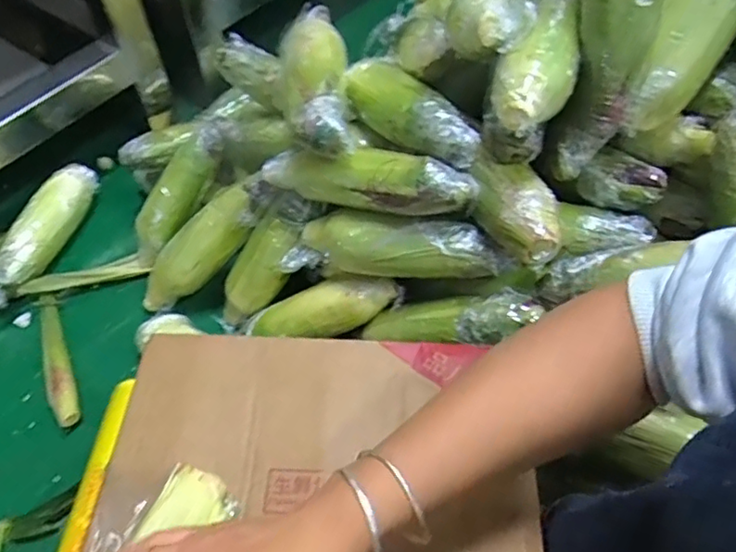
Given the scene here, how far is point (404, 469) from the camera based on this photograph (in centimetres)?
31.3

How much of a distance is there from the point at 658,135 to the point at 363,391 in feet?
1.082

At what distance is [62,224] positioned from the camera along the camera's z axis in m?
0.791

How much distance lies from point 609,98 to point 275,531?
395 mm

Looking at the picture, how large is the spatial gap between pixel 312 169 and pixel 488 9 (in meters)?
0.208

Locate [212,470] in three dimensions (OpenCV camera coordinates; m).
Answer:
(-0.108, 0.135, 0.417)

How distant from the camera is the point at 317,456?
0.423m

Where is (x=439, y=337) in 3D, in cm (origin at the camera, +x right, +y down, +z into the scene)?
(6.8, 5.8, 56.9)

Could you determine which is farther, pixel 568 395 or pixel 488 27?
pixel 488 27

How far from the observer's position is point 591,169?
539 millimetres

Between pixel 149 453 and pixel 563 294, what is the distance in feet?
1.162

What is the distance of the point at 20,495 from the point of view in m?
0.616

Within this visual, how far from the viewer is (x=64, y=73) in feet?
2.671

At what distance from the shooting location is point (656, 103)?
494 millimetres

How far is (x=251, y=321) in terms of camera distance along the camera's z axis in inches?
26.80

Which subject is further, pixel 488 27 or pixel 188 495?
pixel 488 27

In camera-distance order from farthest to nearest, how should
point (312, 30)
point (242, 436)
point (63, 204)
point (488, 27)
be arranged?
point (63, 204) > point (312, 30) > point (488, 27) > point (242, 436)

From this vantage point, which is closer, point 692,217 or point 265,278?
point 692,217

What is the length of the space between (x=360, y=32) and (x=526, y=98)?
1.149 m

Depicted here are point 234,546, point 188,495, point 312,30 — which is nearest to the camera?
point 234,546

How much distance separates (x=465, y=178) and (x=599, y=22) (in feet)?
0.511

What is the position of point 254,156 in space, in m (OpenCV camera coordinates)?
(-0.134, -0.142, 0.710)

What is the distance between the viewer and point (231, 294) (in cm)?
69.1
